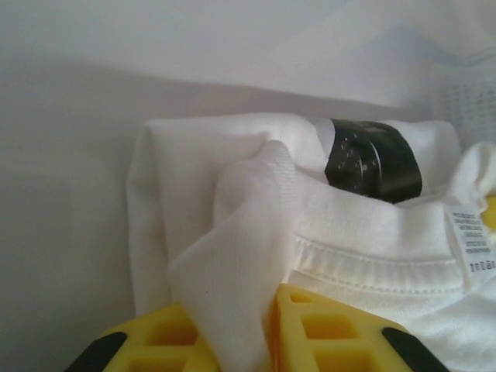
Figure out the distance from the fingertips to the sewn care label. I need it in inches. Approximately 3.6 inches.
